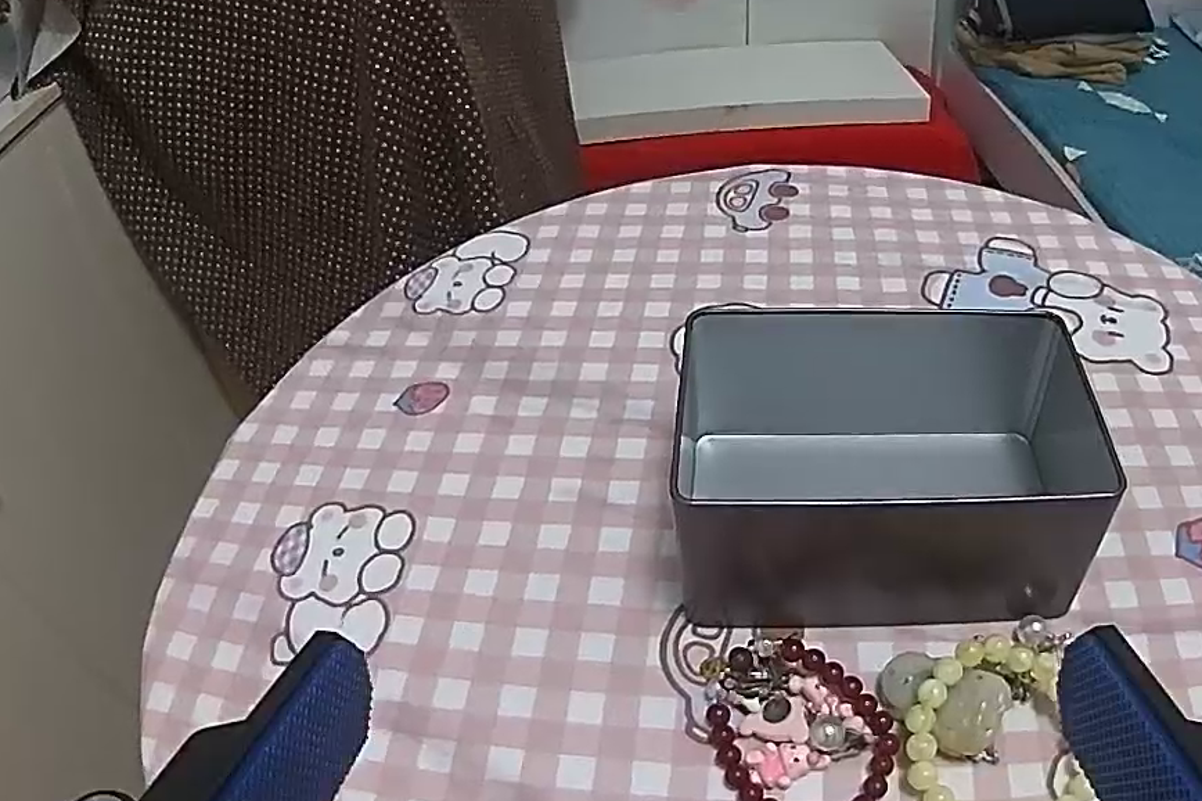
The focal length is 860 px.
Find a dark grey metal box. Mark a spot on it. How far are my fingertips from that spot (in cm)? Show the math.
Where the fingertips would meet: at (722, 621), depth ~ 13.1 cm
Dark grey metal box: at (860, 466), depth ~ 35.0 cm
Forward = object depth - fingertip depth = 35.0 - 13.1 = 21.9 cm
Right of the fingertips ~ 5.6 cm
Down from the fingertips ~ -0.7 cm
Distance = sqrt(forward**2 + right**2 + down**2) = sqrt(21.9**2 + 5.6**2 + (-0.7)**2) = 22.6 cm
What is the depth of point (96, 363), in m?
0.796
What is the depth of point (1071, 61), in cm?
132.9
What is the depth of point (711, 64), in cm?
151.0
